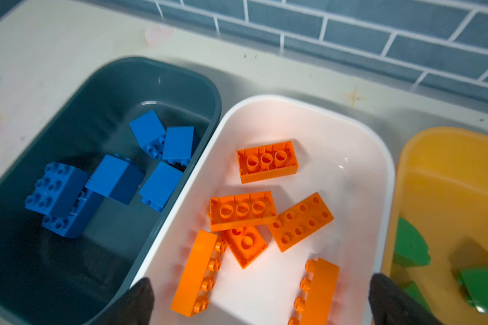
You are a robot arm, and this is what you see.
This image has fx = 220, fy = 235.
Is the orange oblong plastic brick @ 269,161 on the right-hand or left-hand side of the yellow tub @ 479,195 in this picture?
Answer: left
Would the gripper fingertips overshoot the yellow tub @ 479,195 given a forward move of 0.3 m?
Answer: Yes.
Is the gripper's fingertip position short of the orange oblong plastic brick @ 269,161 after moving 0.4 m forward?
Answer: No.
